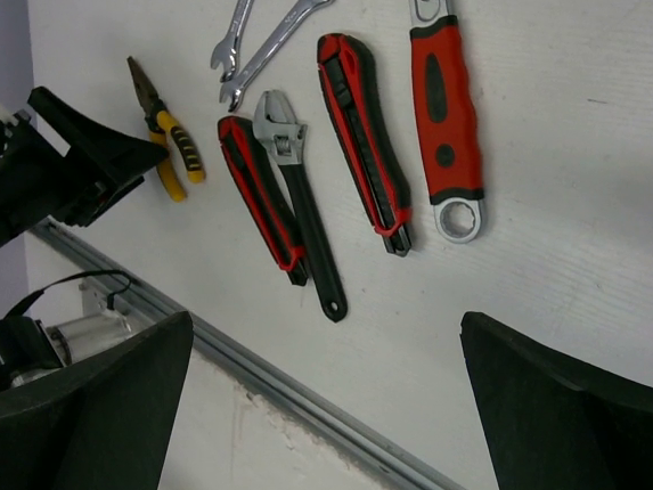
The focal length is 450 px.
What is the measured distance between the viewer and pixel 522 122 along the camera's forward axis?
9.96 inches

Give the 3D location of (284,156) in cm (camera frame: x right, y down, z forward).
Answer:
(-3.4, -7.0, 35.9)

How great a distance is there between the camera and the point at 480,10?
0.840 feet

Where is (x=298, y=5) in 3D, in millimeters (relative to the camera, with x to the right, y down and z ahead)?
(-21, -177, 331)

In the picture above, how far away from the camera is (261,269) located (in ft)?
1.347

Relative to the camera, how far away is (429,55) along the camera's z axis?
10.44 inches

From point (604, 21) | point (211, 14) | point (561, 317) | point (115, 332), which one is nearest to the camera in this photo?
point (604, 21)

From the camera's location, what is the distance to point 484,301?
0.286 metres

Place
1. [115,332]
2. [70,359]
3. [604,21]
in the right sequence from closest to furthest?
[604,21]
[70,359]
[115,332]

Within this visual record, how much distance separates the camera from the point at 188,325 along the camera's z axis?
0.149m

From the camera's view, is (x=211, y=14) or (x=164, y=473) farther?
(x=164, y=473)

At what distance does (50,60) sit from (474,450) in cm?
67.0

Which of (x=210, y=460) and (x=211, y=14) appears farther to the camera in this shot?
(x=210, y=460)

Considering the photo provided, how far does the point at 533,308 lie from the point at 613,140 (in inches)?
4.03

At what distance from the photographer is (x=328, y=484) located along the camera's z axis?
39.8 centimetres

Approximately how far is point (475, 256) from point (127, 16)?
16.95 inches

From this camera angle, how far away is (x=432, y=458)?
1.091ft

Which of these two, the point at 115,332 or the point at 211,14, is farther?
the point at 115,332

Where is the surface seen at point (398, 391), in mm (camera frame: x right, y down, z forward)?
(55, 112, 341)

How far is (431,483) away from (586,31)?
12.55 inches

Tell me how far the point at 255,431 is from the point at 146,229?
258 mm

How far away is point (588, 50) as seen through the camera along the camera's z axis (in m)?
0.227

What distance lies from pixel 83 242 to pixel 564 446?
67.1 cm
